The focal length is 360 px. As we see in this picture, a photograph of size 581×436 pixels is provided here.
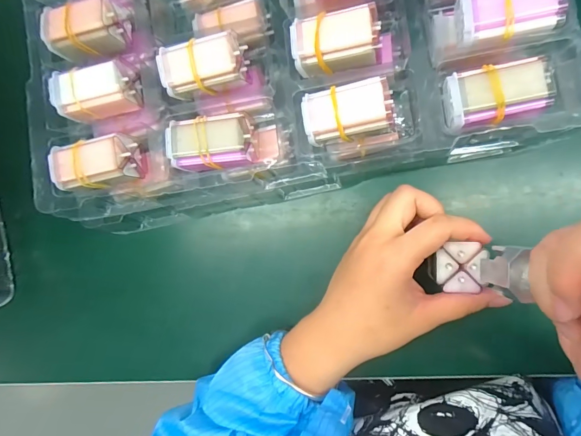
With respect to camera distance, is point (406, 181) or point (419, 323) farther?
point (406, 181)

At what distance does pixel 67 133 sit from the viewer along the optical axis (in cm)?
31.9

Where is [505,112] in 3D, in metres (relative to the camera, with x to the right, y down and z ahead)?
(0.136, -0.067, 0.216)

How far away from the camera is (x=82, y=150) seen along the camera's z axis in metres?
0.281

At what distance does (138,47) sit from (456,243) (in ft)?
0.976

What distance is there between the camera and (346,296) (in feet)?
0.822

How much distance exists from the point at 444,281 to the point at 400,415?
0.093 m

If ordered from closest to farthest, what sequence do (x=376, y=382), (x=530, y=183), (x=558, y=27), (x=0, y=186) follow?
(x=558, y=27)
(x=530, y=183)
(x=376, y=382)
(x=0, y=186)

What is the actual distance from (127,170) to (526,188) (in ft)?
1.012

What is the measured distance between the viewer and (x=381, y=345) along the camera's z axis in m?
0.238

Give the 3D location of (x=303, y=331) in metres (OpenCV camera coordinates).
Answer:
(0.010, 0.085, 0.269)

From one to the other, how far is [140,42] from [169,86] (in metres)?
0.080

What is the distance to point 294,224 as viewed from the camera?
31.4 centimetres

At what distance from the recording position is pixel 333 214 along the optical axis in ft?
1.000

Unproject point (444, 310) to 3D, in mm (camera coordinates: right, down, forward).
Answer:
(104, 63, 234)

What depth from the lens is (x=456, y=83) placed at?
21.9cm

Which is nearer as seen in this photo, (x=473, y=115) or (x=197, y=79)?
(x=473, y=115)

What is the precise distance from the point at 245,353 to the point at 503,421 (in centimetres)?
17.8

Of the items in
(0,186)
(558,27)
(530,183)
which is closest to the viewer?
(558,27)

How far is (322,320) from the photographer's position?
260 mm

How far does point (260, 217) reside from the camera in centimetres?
32.2

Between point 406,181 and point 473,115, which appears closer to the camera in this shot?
point 473,115

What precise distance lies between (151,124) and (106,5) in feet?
0.298
